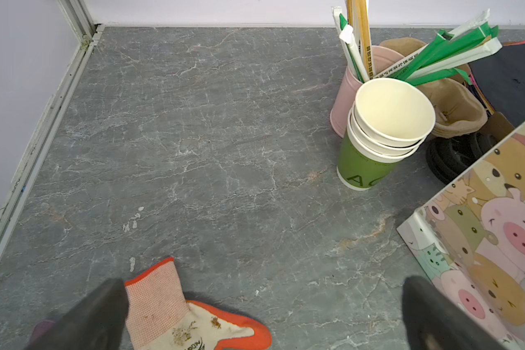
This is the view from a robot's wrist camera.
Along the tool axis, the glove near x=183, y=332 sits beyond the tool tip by 0.11 meters.
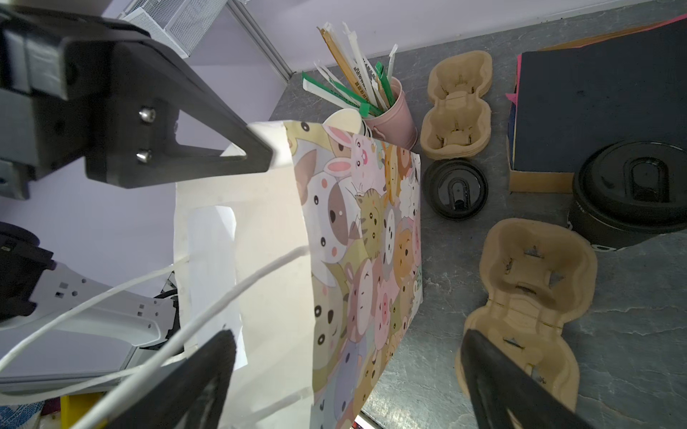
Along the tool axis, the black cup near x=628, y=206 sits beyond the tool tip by 0.12 meters.
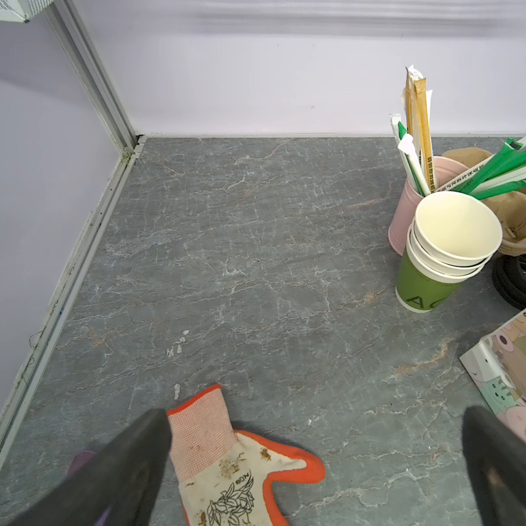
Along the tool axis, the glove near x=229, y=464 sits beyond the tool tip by 0.11 meters.
